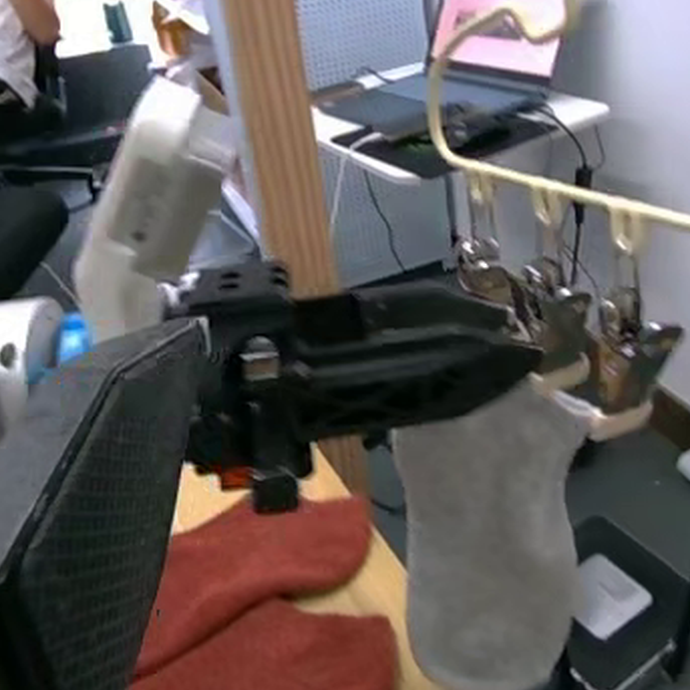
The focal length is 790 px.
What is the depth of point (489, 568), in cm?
33.6
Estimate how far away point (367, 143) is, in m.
1.155
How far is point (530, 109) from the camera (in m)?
1.197
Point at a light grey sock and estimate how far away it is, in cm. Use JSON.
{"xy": [491, 562], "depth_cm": 33.4}
